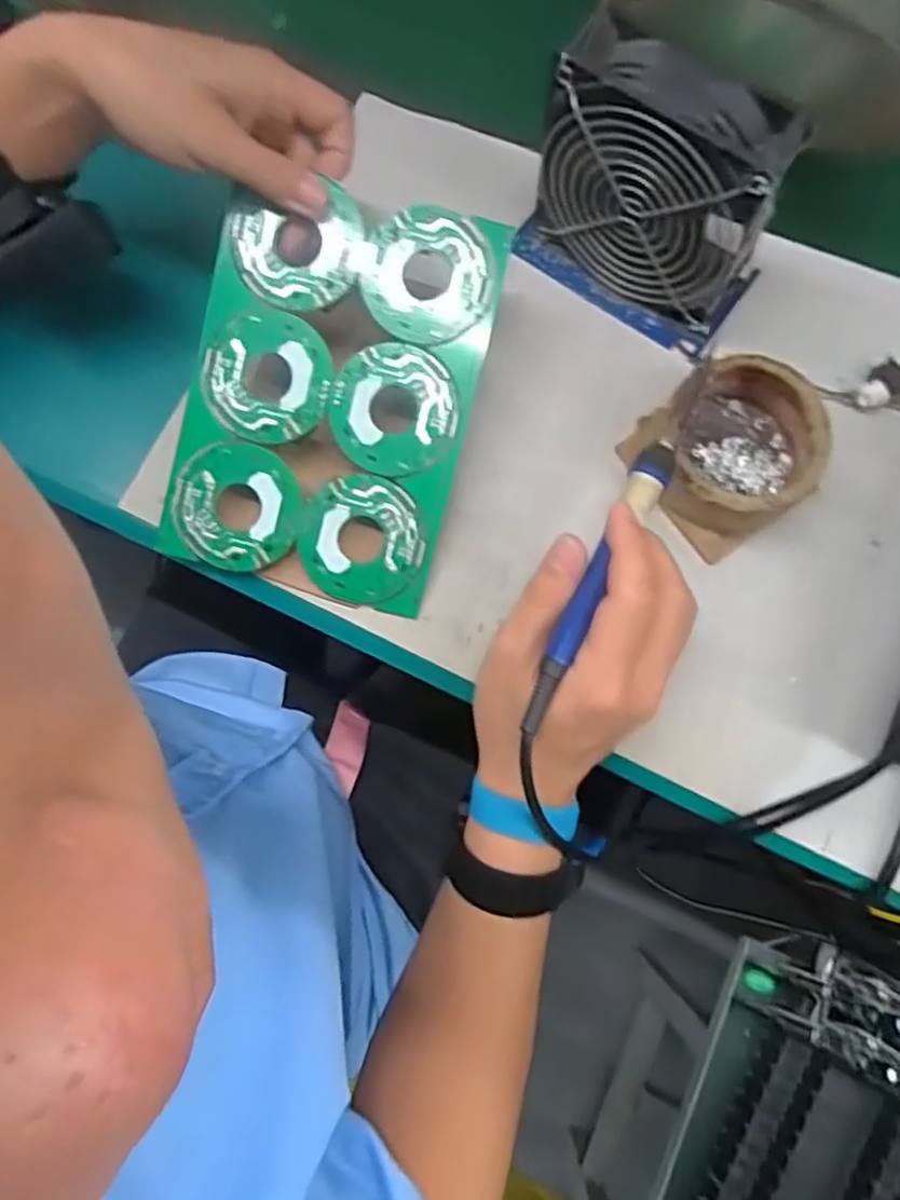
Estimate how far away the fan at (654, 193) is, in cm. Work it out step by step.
Edge pixels: (547, 102), (771, 217)
True size across the view ≈ 13.3 cm
Size in the image = √((771 − 547)² + (217 − 102)²) = 252 px
Focal length ≈ 730 px
Distance from the camera = focal length × true size ÷ size in the image = 730 × 13.3 ÷ 252 = 38.5 cm
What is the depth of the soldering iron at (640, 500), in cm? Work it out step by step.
Edge pixels: (709, 355), (522, 731)
True size across the view ≈ 19.1 cm
Size in the image = √((709 − 522)² + (731 − 355)²) = 420 px
Distance from the camera = focal length × true size ÷ size in the image = 730 × 19.1 ÷ 420 = 33.2 cm
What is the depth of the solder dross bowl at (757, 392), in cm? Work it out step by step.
Edge pixels: (790, 367), (722, 537)
True size across the view ≈ 9.7 cm
Size in the image = √((790 − 722)² + (537 − 367)²) = 183 px
Distance from the camera = focal length × true size ÷ size in the image = 730 × 9.7 ÷ 183 = 38.7 cm
